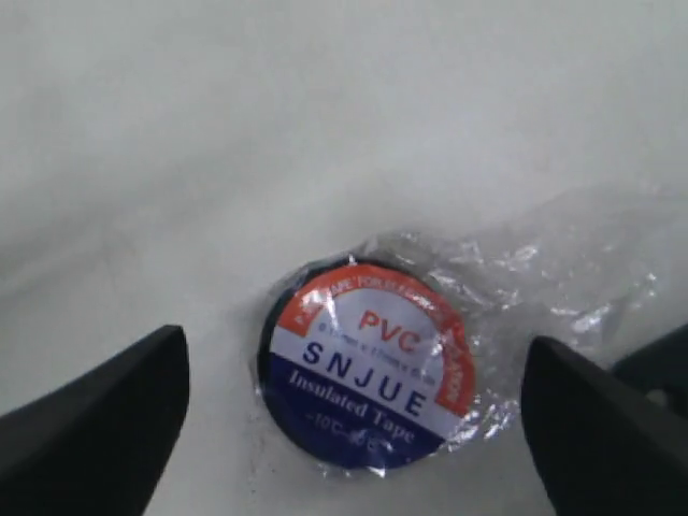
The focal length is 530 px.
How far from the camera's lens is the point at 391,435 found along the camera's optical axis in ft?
0.454

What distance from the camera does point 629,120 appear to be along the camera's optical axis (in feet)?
0.475

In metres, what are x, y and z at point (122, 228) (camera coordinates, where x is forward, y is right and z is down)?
(0.165, -0.068, -0.003)

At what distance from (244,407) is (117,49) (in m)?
0.117

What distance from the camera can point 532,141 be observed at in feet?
0.486

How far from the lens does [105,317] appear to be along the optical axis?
0.540 ft

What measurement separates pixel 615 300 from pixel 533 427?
50mm

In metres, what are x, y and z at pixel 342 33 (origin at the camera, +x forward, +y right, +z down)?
(0.157, 0.000, -0.060)

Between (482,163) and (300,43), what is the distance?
0.065 m

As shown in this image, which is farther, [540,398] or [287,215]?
[287,215]

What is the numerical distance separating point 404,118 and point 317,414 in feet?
0.282

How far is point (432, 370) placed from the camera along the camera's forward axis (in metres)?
0.139

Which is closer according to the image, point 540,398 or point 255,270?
point 540,398

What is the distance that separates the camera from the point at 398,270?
0.147 metres

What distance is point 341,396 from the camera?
14.0 centimetres

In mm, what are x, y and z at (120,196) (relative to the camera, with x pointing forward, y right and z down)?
(165, -69, -13)

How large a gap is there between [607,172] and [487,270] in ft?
0.136

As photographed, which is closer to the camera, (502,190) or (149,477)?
(149,477)

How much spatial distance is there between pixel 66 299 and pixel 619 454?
6.09 inches

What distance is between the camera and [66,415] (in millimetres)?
77

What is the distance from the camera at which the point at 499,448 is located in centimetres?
14.6
